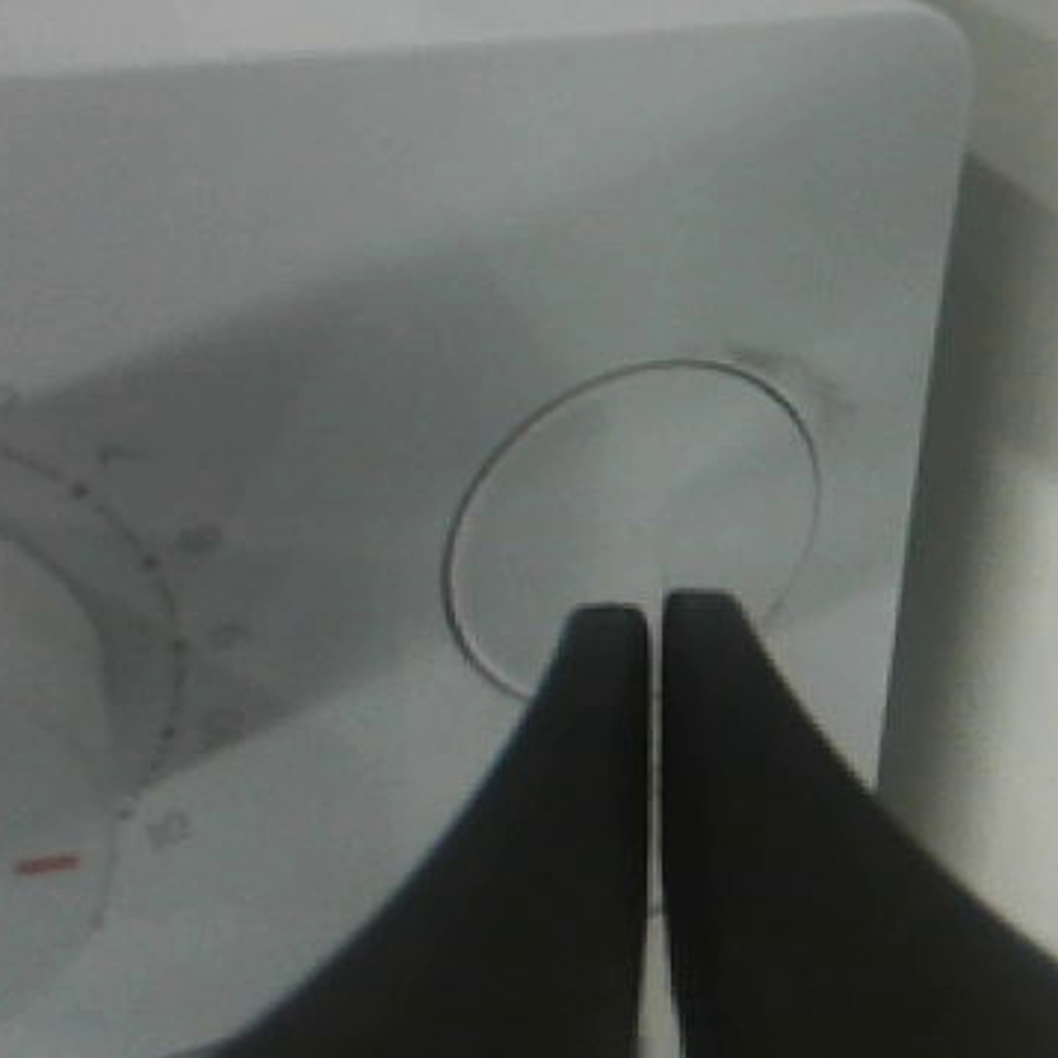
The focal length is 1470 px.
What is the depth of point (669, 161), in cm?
11.4
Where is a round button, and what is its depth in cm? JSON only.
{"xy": [660, 480], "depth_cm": 12.5}
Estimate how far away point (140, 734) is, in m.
0.115
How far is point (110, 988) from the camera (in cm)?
12.6
